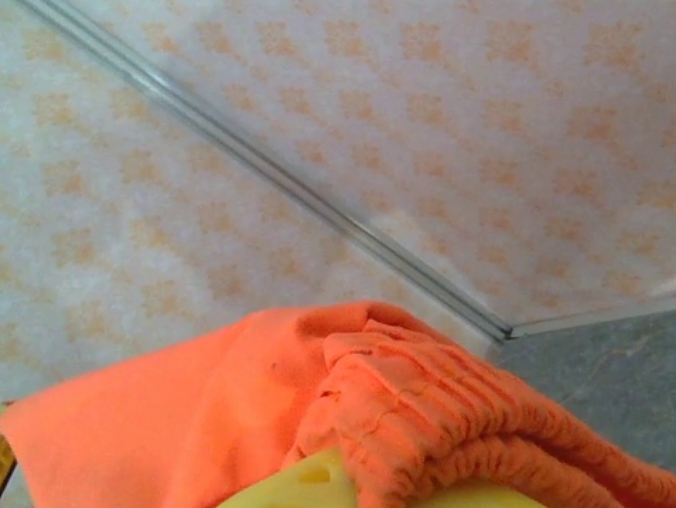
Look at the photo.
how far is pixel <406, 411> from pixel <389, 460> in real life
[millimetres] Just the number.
8
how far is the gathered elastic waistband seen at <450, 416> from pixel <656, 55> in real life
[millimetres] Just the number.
517
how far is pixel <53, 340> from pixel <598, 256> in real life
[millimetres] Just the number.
707
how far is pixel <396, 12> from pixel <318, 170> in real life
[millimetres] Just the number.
327
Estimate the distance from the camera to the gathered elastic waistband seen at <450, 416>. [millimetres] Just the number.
72
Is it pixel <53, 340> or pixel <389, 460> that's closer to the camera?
pixel <389, 460>
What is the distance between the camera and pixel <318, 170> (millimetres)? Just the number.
853
